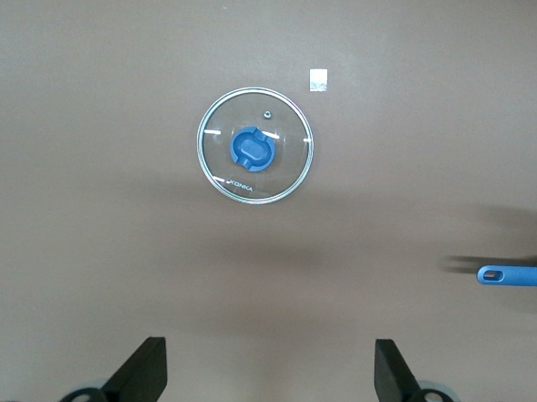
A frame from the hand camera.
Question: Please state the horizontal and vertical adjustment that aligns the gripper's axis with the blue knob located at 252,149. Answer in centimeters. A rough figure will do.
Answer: Left by 5 centimeters, up by 12 centimeters.

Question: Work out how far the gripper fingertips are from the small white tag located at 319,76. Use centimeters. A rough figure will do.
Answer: 43 centimeters.

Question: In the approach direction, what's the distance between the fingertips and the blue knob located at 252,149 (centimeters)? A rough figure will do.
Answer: 33 centimeters.

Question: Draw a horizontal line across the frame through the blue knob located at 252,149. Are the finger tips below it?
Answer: Yes.

